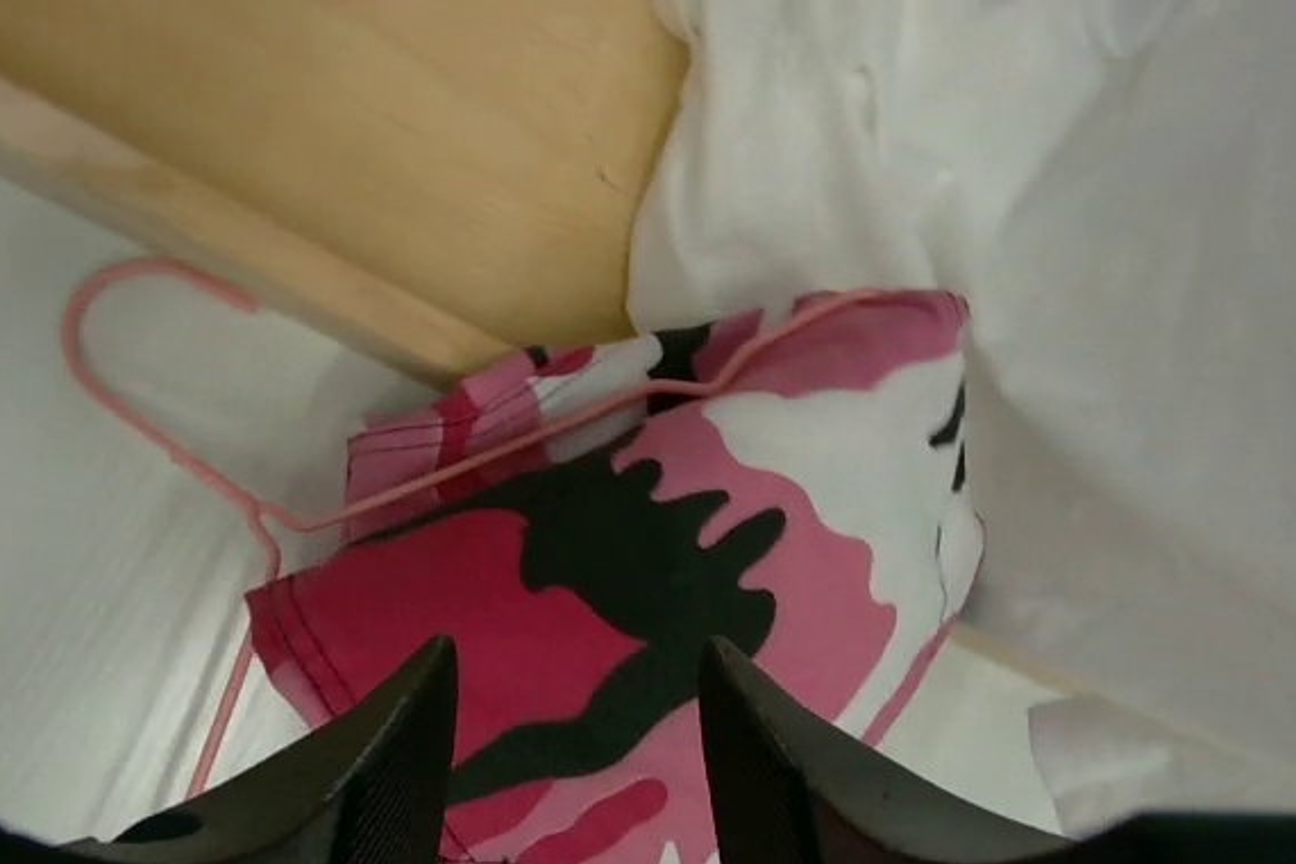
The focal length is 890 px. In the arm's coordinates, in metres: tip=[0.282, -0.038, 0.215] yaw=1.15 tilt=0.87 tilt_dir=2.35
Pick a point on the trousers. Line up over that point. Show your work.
Trousers: pixel (638, 568)
Where the gripper would land: (424, 583)
Offset right in the picture ≈ 0.055 m
Offset up in the picture ≈ 0.004 m
Picture right, in the arm's axes = (cos(yaw), sin(yaw)) = (cos(1.15), sin(1.15)) = (0.408, 0.913)
Picture up, in the arm's axes = (-sin(yaw), cos(yaw)) = (-0.913, 0.408)
Move = offset right × picture right + offset up × picture up = 0.055 × (0.408, 0.913) + 0.004 × (-0.913, 0.408) = (0.019, 0.052) m
New position = tip + move = (0.282, -0.038) + (0.019, 0.052) = (0.301, 0.014) m
Distance to move = √(0.019² + 0.052²) = 0.055 m
Lined up before the move (within 0.02 m)? 0.055 ≥ 0.02, so no
